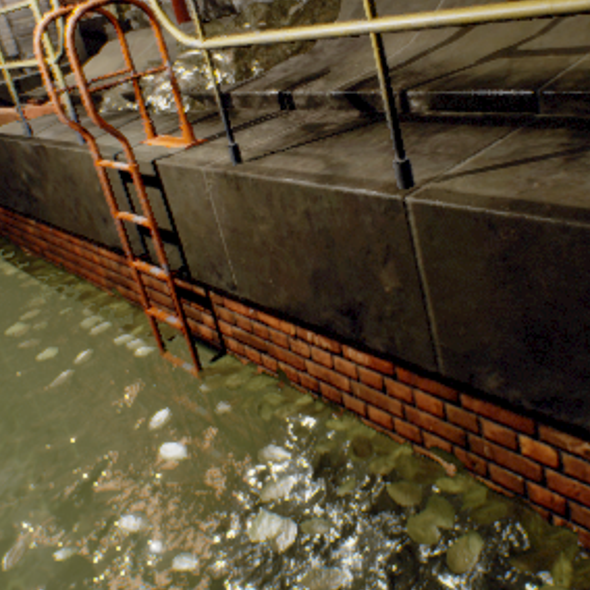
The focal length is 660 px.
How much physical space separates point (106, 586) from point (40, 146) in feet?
15.7

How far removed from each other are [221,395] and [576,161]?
2.83 metres

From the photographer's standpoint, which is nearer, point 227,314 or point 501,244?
point 501,244

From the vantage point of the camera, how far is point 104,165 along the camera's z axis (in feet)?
11.8

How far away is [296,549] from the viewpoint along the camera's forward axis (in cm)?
452

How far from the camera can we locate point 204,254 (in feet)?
11.3

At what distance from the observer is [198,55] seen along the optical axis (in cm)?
537

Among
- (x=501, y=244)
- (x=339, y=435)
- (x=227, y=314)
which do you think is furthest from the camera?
(x=227, y=314)

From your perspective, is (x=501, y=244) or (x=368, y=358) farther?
(x=368, y=358)

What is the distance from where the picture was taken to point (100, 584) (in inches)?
298

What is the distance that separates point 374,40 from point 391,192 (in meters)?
0.51

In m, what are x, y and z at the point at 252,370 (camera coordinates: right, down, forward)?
(-0.22, 0.37, 3.75)

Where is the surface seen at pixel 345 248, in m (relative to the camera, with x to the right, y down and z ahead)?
(0.19, -0.19, 2.51)

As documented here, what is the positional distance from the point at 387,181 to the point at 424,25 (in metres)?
0.62

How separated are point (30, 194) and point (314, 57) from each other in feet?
8.58

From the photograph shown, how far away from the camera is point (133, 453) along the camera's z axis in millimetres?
6630

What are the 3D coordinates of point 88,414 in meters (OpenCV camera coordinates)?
(-2.13, 1.15, 7.41)

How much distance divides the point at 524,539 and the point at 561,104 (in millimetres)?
1629

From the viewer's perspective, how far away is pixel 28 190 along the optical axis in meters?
5.34

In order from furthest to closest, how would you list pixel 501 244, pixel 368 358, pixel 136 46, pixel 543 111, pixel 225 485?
pixel 136 46 > pixel 225 485 > pixel 368 358 > pixel 543 111 > pixel 501 244

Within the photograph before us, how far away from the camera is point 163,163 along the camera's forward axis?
3.33 metres

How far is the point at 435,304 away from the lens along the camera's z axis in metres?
2.28
